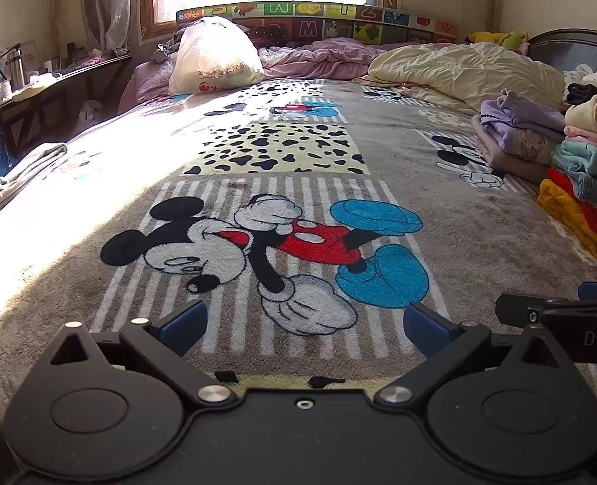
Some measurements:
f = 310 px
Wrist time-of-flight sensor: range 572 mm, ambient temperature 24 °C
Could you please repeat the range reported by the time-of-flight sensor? 572 mm
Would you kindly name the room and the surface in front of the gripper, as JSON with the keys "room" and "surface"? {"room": "bedroom", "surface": "bed covered with a patterned blanket"}
how far past the big grey Mickey Mouse blanket at (448, 231) is the stuffed white plastic bag at (214, 56), depth-wise Close to 64.8 cm.
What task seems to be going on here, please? Folding and stacking clothes
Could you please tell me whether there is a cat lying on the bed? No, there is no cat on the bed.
